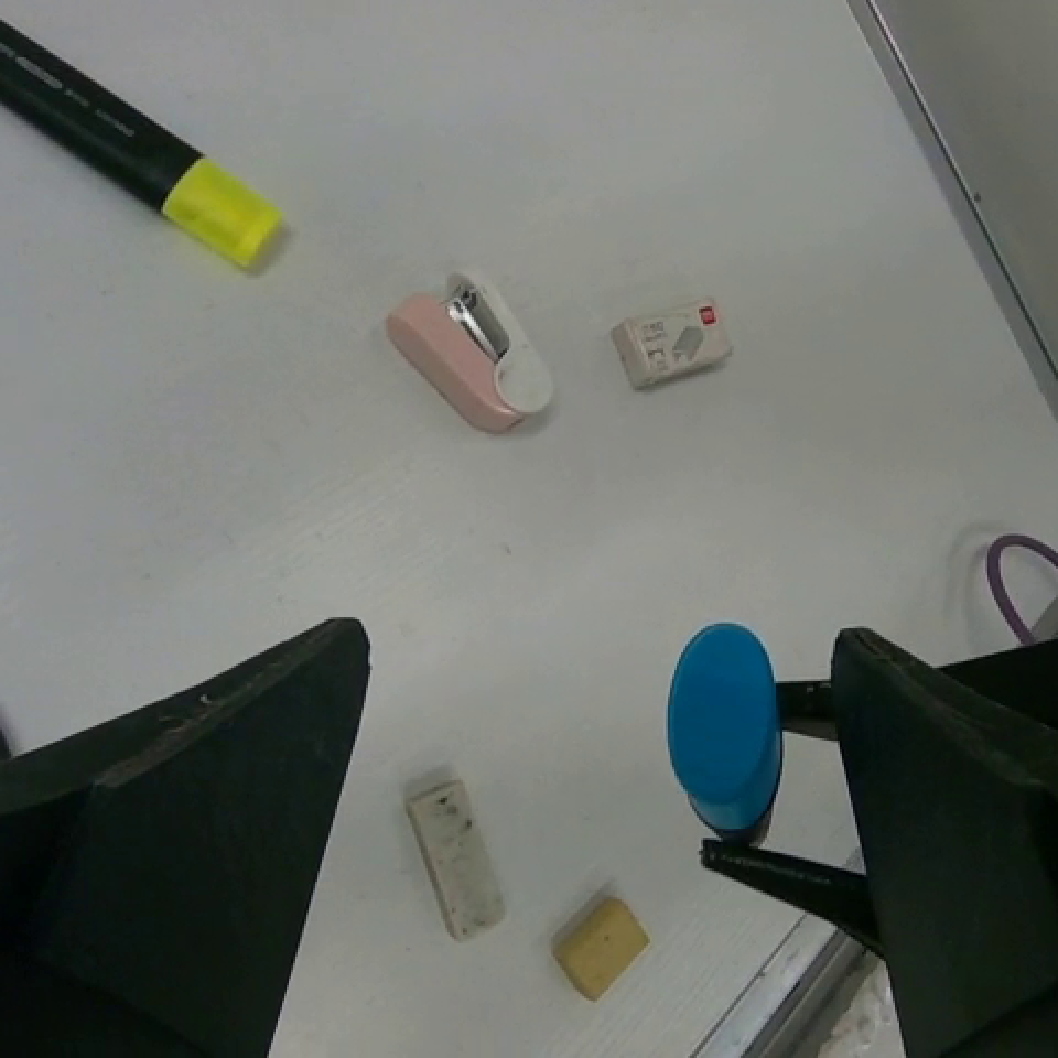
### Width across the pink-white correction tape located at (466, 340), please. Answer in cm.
To grasp the pink-white correction tape located at (466, 340), the gripper must open about 4.1cm.

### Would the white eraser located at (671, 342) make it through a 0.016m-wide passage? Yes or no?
no

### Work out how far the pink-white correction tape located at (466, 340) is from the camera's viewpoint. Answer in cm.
The depth of the pink-white correction tape located at (466, 340) is 33.2cm.

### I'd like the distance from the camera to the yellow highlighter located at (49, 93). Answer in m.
The range from the camera to the yellow highlighter located at (49, 93) is 0.279m.

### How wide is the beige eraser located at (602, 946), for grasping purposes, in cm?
The breadth of the beige eraser located at (602, 946) is about 3.4cm.

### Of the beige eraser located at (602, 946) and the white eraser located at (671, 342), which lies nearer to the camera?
Between the beige eraser located at (602, 946) and the white eraser located at (671, 342), the lens is nearest to the beige eraser.

